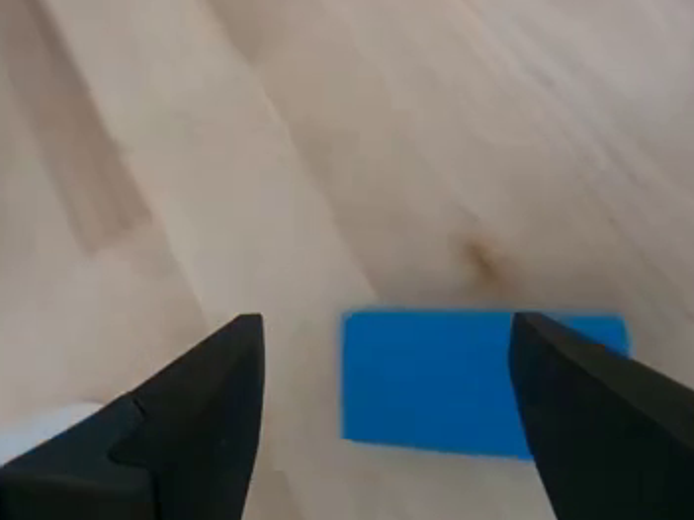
### Could you check if the surface at <637, 44> is closer to the camera than 24 centimetres?
yes

### So how far away from us is the surface at <167, 64> in this picture?
Looks like 17.3 centimetres.

### If you measured straight from the surface at <295, 40> to the surface at <14, 176> with a ruler, what would you get?
~10.2 centimetres

### how far the surface at <212, 491> from the surface at <637, 44>
About 12.1 centimetres.

